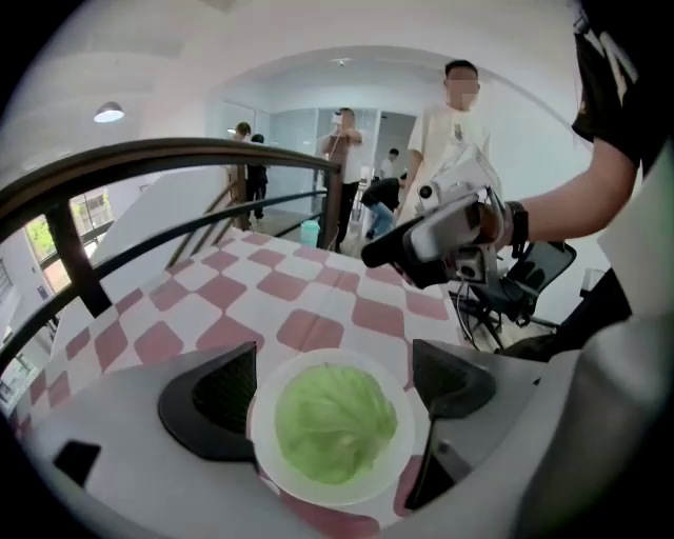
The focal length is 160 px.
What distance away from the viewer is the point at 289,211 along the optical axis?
3851 millimetres

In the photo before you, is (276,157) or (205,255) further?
(276,157)

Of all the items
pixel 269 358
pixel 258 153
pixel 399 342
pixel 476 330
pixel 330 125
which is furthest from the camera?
pixel 330 125

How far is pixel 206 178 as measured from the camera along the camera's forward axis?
4.725 ft

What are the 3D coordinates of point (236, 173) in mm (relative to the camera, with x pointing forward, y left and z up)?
(1723, 1332, 1260)

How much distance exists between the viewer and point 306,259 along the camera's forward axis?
0.38 meters

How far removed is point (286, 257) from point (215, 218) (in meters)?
0.33

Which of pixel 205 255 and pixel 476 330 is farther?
pixel 476 330

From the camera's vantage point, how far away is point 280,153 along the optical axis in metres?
0.59

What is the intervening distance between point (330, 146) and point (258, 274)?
4.903ft

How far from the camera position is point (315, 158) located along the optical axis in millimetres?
877

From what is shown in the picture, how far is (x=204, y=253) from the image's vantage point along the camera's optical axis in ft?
1.14

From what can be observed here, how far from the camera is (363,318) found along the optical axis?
0.25m

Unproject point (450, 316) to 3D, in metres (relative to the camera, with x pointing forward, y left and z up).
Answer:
(0.262, -0.218, -0.094)

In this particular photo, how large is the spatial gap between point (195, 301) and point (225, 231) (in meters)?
2.17

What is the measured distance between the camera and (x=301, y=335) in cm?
21.3

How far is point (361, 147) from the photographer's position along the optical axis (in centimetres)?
137.2

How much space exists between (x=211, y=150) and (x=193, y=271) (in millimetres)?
345

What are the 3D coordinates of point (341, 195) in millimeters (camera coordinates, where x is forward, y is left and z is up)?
(1595, -52, 770)

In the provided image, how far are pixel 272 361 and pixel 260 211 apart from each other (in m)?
3.27

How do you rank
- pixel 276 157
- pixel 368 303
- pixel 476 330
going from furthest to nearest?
1. pixel 476 330
2. pixel 276 157
3. pixel 368 303

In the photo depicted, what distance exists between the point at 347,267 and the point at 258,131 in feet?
14.74

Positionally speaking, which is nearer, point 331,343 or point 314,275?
point 331,343
